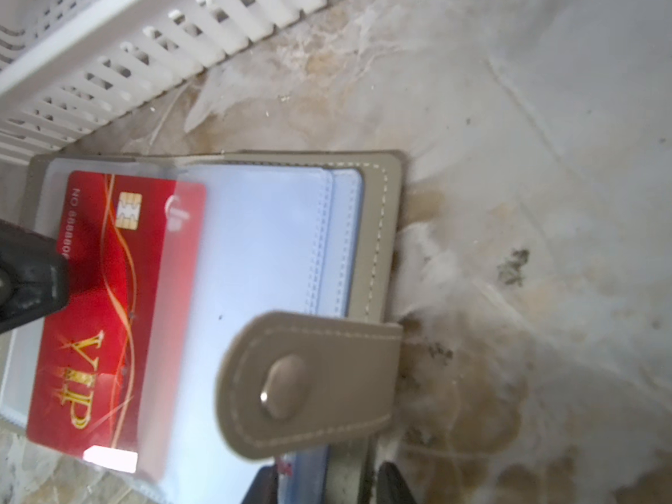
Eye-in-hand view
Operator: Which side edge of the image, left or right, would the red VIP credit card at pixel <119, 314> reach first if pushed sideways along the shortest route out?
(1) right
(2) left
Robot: 2
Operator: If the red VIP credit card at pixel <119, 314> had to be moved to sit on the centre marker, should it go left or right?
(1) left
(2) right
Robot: 2
